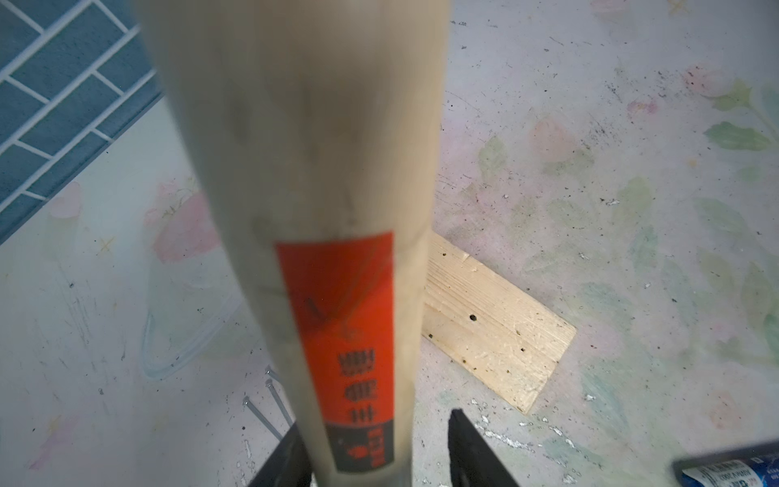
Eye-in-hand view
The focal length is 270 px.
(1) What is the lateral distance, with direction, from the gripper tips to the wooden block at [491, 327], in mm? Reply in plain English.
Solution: Centering the tool tip on the wooden block at [491, 327] calls for a sideways translation of 91 millimetres right.
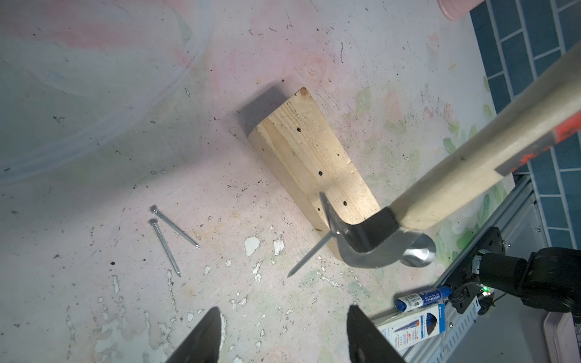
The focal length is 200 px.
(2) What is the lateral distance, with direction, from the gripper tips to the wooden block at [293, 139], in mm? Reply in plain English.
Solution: Centering the tool tip on the wooden block at [293, 139] calls for a sideways translation of 11 millimetres right.
